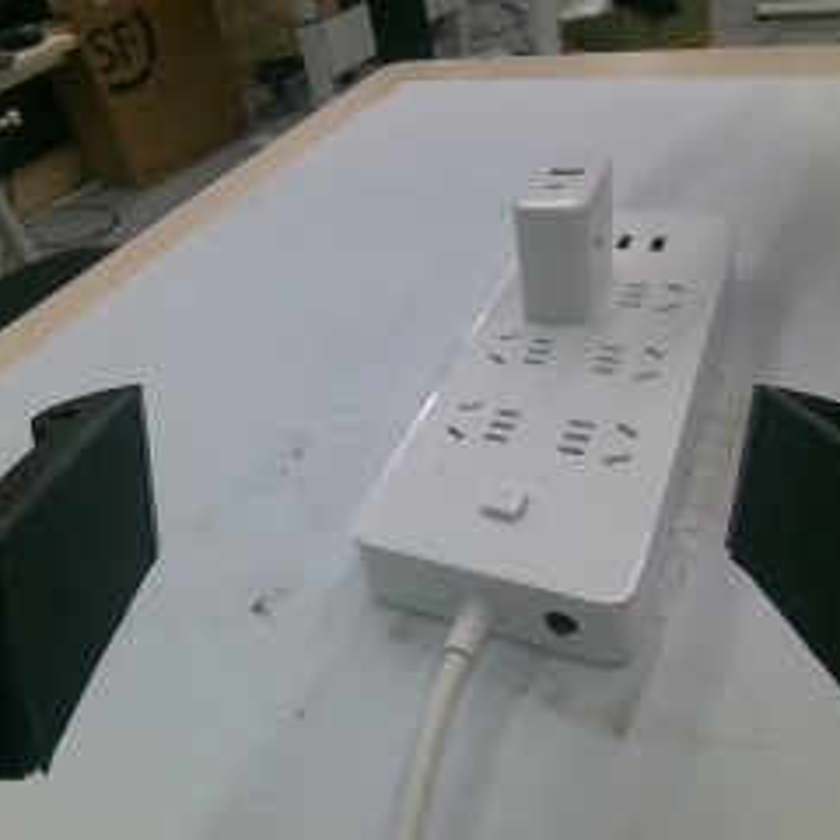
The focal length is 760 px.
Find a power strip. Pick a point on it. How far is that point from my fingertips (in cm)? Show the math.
Where the fingertips would meet: at (439, 470), depth ≈ 11.4 cm
Power strip: at (516, 516), depth ≈ 22.4 cm
Ahead = object depth - fingertip depth = 22.4 - 11.4 = 11.0 cm
Right of the fingertips ≈ 3.2 cm
Down from the fingertips ≈ 2.1 cm
Total distance = √(ahead² + right² + down²) = √(11.0² + 3.2² + 2.1²) = 11.6 cm
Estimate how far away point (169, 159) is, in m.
2.68
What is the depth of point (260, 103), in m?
2.94
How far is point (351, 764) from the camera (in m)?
0.21
